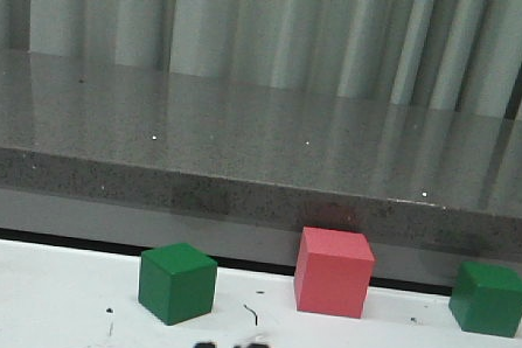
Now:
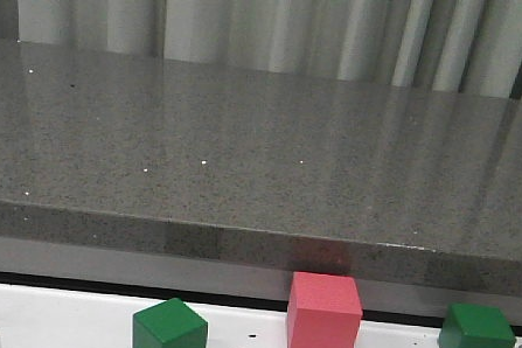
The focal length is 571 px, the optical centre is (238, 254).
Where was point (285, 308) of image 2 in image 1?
[293, 271]
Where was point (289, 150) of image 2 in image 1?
[294, 135]
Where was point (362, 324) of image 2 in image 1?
[372, 287]
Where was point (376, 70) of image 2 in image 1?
[375, 90]
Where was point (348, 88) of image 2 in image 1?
[348, 102]
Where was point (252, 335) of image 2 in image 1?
[261, 292]
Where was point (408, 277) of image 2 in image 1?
[418, 237]
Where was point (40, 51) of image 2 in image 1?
[49, 59]
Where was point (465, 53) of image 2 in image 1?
[460, 74]
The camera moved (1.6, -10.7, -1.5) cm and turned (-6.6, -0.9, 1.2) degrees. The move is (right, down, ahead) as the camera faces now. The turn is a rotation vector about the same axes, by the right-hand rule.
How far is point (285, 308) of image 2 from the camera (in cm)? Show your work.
In image 1: (293, 271)
Lens distortion: small
Without the rotation = (293, 271) rotated by (6.6, 0.9, -1.2) degrees = (302, 204)
Shift in y = 204 - 308 = -104 px
Pixels from centre = 204 - 254 = -50 px
Depth = (focal length · move down - pixels from centre · move ahead) / shift = (571 · (-10.7) - (-50) · (-1.5)) / (-104) = (-6109.7 - 75) / (-104) = -6184.7 / (-104) = 59.5 cm
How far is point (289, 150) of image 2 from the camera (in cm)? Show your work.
In image 1: (294, 135)
Lens distortion: small
Without the rotation = (294, 135) rotated by (6.6, 0.9, -1.2) degrees = (302, 63)
Shift in y = 63 - 150 = -87 px
Pixels from centre = 63 - 254 = -191 px
Depth = (focal length · move down - pixels from centre · move ahead) / shift = (571 · (-10.7) - (-191) · (-1.5)) / (-87) = (-6109.7 - 286.5) / (-87) = -6396.2 / (-87) = 73.5 cm
